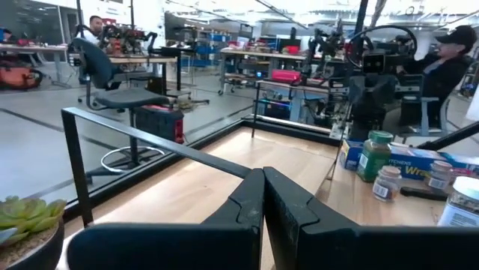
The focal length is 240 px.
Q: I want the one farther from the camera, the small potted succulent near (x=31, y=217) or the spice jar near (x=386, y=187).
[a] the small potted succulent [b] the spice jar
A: b
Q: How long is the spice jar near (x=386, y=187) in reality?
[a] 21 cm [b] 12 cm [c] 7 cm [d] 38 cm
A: c
